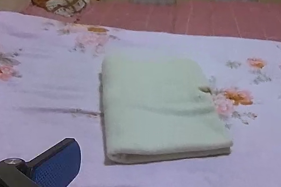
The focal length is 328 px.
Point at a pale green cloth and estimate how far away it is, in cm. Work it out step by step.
Location: (164, 107)
Opposite edges: (100, 107), (212, 96)
Span in pixels = sqrt((212 - 100)**2 + (107 - 96)**2) = 113 px
Real span ~ 18.4 cm
Depth = focal length * real span / span in pixels = 328 * 18.4 / 113 = 53.4 cm
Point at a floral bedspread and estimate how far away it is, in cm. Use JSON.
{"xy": [267, 169], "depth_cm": 42.9}
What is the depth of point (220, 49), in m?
0.806
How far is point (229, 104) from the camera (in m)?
0.583
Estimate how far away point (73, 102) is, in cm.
54.4
